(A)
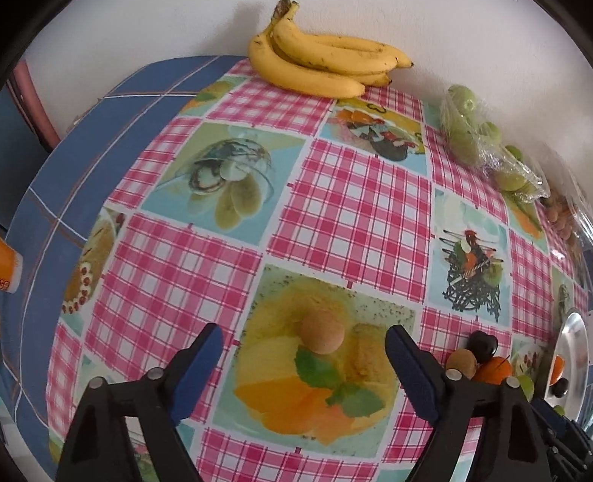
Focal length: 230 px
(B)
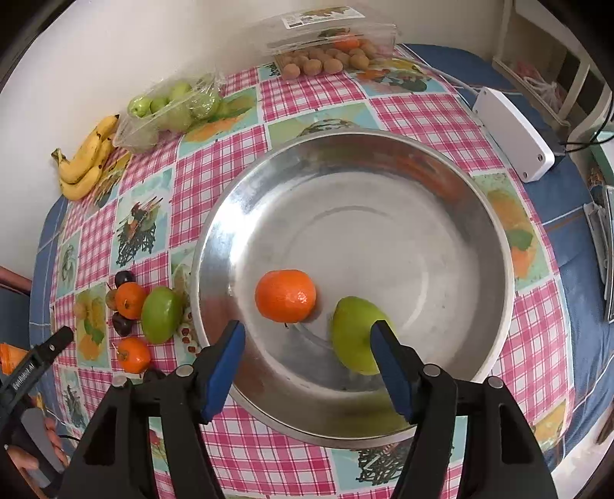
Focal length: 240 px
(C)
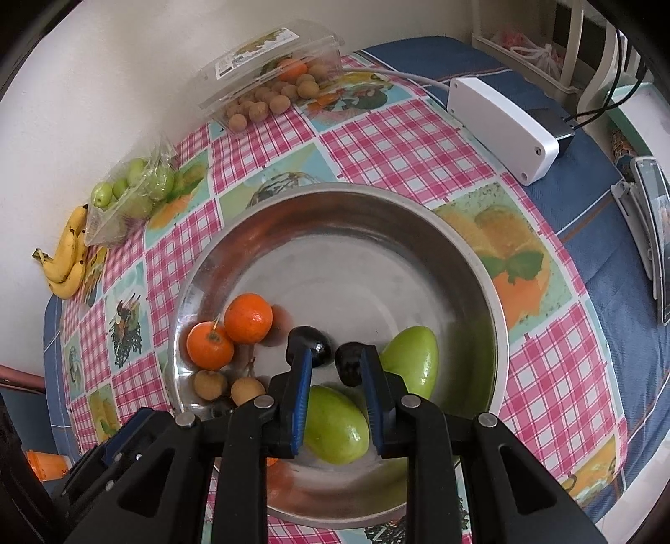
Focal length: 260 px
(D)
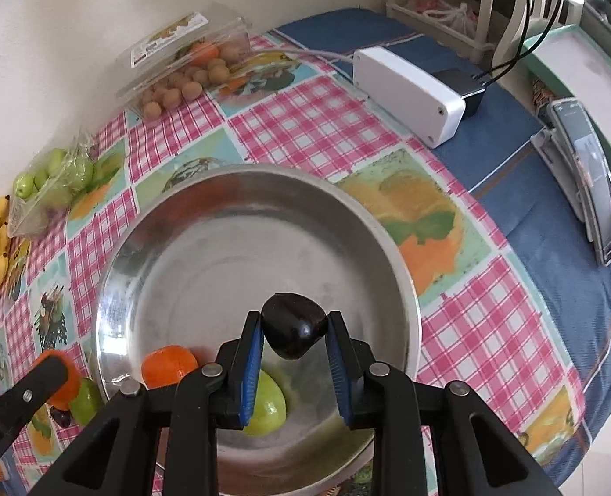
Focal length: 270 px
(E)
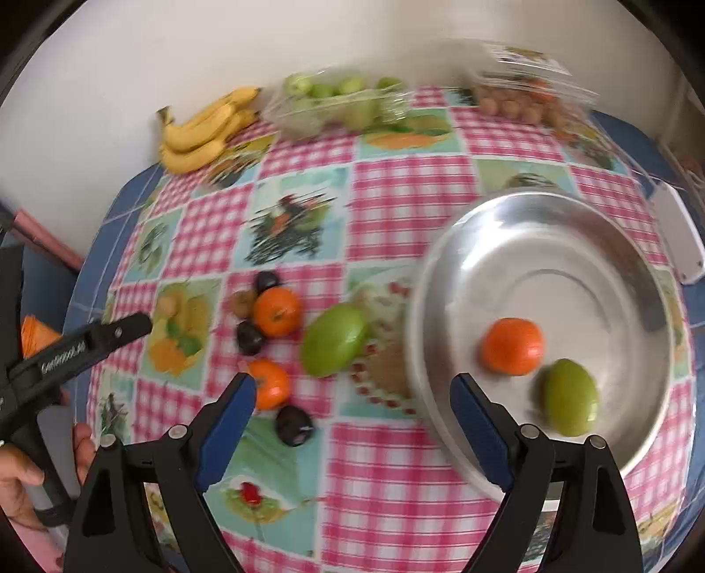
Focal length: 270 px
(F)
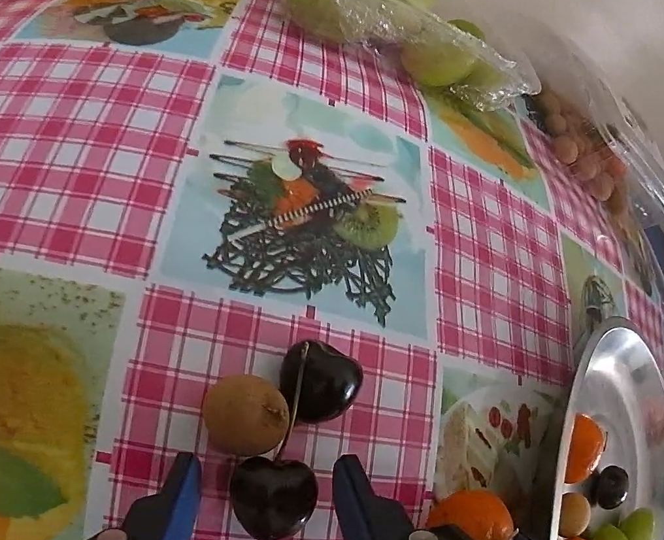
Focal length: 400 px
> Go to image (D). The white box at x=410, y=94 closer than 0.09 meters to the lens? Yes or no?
no
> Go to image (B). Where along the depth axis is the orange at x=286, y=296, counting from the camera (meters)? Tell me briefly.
Roughly 0.141 meters.
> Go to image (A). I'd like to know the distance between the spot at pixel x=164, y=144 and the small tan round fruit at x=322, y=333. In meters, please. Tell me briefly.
Best guess: 0.232 meters.
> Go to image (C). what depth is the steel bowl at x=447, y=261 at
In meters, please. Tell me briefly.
0.148 meters or so.
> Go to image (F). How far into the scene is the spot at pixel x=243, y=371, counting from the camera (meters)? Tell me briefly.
Around 0.134 meters.
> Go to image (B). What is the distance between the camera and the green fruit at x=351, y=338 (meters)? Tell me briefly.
Somewhere near 0.132 meters.
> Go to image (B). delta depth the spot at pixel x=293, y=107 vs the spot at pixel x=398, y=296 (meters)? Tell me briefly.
0.071 meters more distance.
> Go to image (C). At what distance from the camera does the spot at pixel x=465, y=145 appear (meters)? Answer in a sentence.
That's 0.189 meters.
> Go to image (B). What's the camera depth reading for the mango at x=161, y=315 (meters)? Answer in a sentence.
Its depth is about 0.165 meters.
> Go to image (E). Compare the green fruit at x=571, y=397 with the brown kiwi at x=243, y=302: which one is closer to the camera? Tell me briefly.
Looks like the green fruit.
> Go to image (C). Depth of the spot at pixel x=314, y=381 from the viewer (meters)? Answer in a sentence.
The spot at pixel x=314, y=381 sits about 0.172 meters away.
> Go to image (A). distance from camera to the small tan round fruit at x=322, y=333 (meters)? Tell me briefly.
About 0.121 meters from the camera.
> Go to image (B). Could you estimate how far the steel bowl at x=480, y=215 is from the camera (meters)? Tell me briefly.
Approximately 0.139 meters.
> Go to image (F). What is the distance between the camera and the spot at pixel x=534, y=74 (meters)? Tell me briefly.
Approximately 0.251 meters.
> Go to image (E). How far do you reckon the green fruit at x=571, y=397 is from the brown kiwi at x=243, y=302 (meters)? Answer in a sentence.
It comes to 0.247 meters.
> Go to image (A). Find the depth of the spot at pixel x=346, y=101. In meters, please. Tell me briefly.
Estimated at 0.255 meters.
